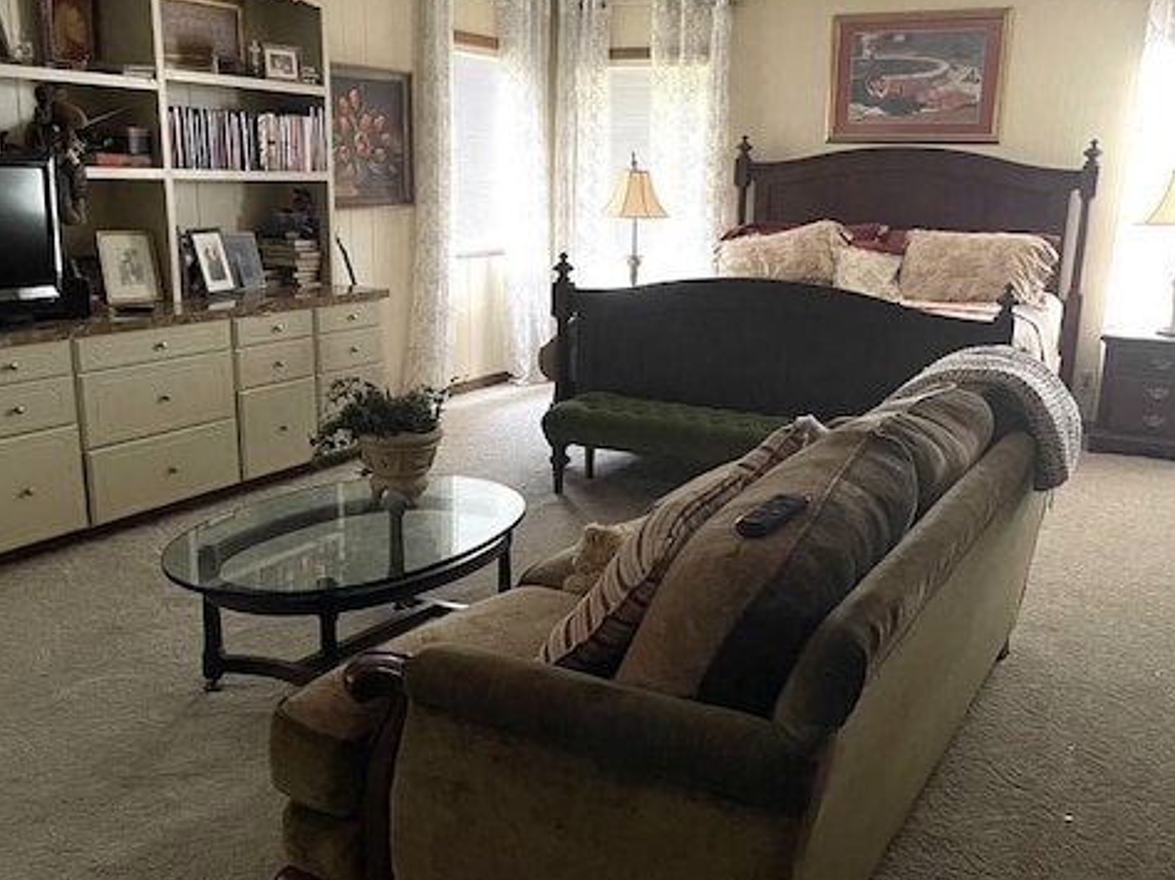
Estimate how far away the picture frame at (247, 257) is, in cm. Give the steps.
Edge pixels: (237, 231), (251, 290)
True size ≈ 27.0 cm
Apparent size = √((251 − 237)² + (290 − 231)²) = 61 px
Focal length ≈ 1160 px
Depth = focal length × true size ÷ apparent size = 1160 × 27.0 ÷ 61 = 513.4 cm
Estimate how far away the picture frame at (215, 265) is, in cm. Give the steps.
Edge pixels: (203, 228), (221, 293)
True size ≈ 29.3 cm
Apparent size = √((221 − 203)² + (293 − 228)²) = 67 px
Depth = focal length × true size ÷ apparent size = 1160 × 29.3 ÷ 67 = 507.3 cm
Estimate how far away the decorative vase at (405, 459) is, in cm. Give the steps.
Edge pixels: (358, 445), (440, 444)
True size ≈ 23.2 cm
Apparent size = √((440 − 358)² + (445 − 444)²) = 82 px
Depth = focal length × true size ÷ apparent size = 1160 × 23.2 ÷ 82 = 328.2 cm
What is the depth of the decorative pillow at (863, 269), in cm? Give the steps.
Edge pixels: (835, 270), (898, 283)
True size ≈ 33.5 cm
Apparent size = √((898 − 835)² + (283 − 270)²) = 64 px
Depth = focal length × true size ÷ apparent size = 1160 × 33.5 ÷ 64 = 607.2 cm
